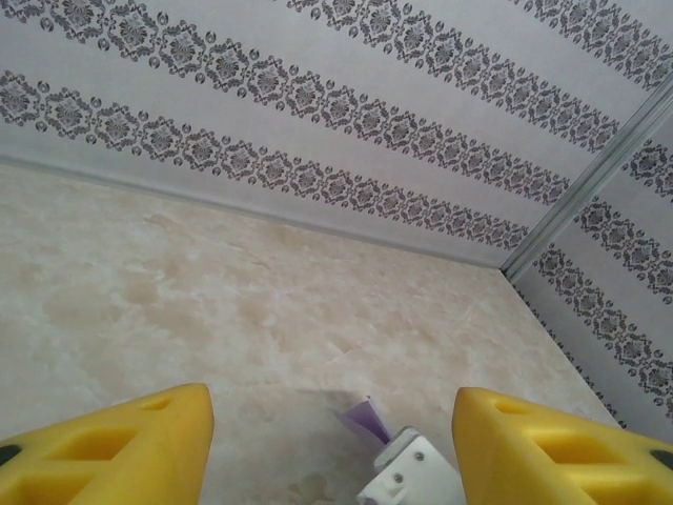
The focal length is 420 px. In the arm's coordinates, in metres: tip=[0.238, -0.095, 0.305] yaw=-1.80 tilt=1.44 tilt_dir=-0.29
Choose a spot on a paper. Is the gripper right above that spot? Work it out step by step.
Paper: at (368, 419)
Going straight down, the gripper lands: below the picture
Error right in the picture ≈ 0.152 m
Error up in the picture ≈ 0.186 m
Picture right, in the arm's axes = (cos(yaw), sin(yaw)) = (cos(-1.80), sin(-1.80)) = (-0.227, -0.974)
Picture up, in the arm's axes = (-sin(yaw), cos(yaw)) = (0.974, -0.227)
Move = error right × picture right + error up × picture up = 0.152 × (-0.227, -0.974) + 0.186 × (0.974, -0.227) = (0.147, -0.190) m
Goal = tip + move = (0.238, -0.095) + (0.147, -0.190) = (0.385, -0.285) m
Length of the move = √(0.147² + (-0.190)²) = 0.240 m
Lined up (within 0.02 m)? 0.240 ≥ 0.02, so no
